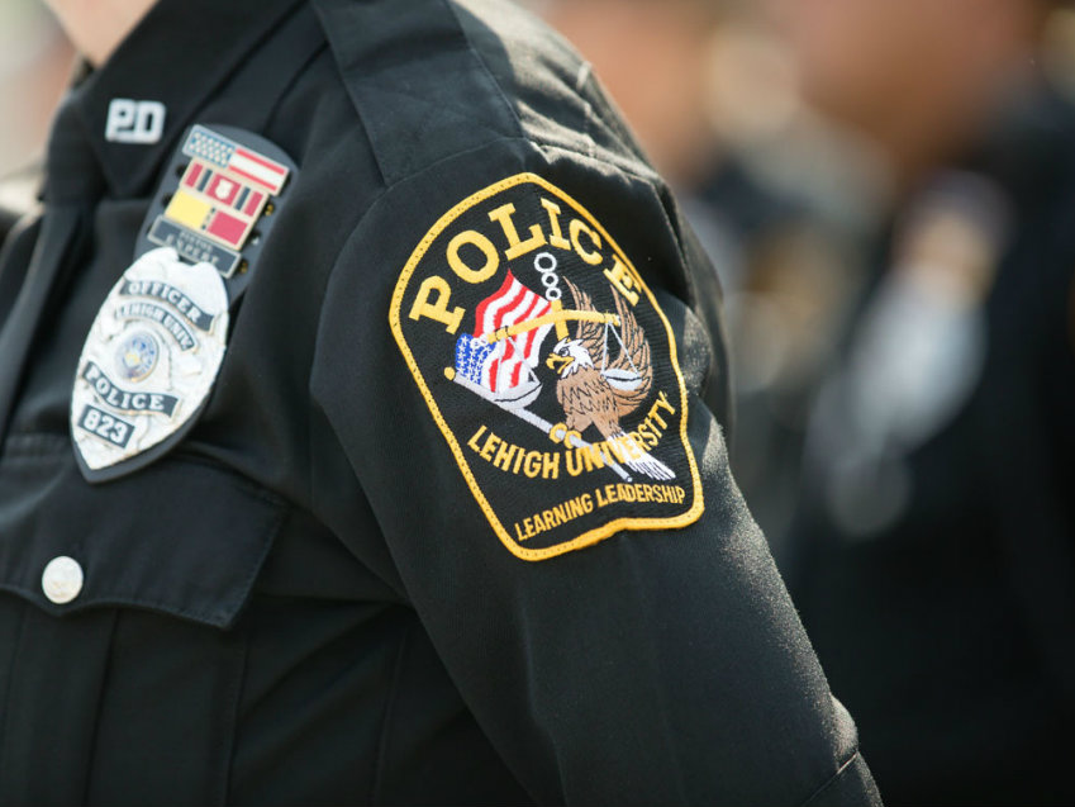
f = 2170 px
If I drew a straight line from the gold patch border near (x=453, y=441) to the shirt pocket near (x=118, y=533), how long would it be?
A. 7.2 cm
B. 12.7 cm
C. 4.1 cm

B. 12.7 cm

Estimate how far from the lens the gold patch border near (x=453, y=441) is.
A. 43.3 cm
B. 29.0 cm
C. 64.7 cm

C. 64.7 cm

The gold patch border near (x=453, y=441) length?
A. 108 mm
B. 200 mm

A. 108 mm

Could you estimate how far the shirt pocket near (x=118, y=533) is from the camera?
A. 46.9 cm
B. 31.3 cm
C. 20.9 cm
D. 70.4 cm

D. 70.4 cm

